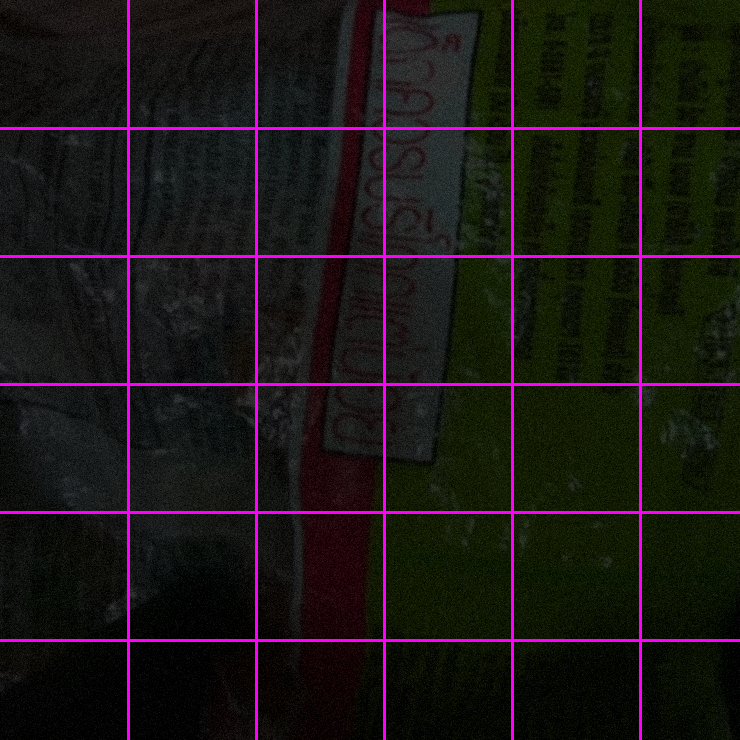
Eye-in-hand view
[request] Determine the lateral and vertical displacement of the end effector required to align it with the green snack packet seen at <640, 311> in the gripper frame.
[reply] Right by 1.8 centimeters / up by 4.8 centimeters
